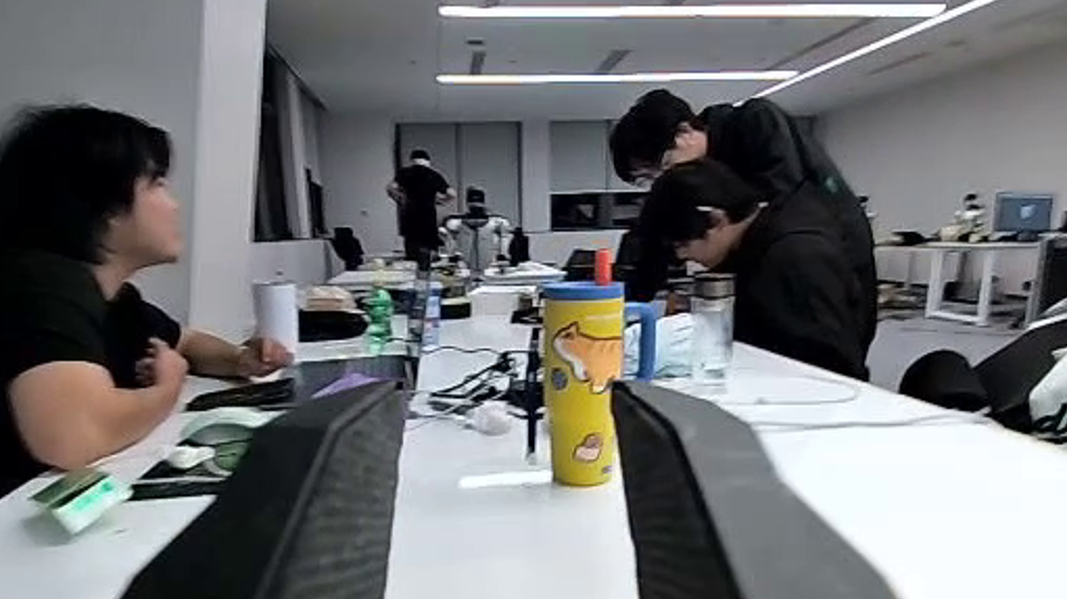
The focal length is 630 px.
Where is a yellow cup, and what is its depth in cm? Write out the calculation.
Location: (581, 312)
Edges: (599, 284), (599, 483)
Apparent size = 483 - 284 = 199 px
True size ≈ 20.5 cm
Depth = focal length × true size / apparent size = 630 × 20.5 / 199 = 64.9 cm
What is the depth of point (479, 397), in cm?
95.8
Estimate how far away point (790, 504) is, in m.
0.063
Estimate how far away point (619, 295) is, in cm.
62.5
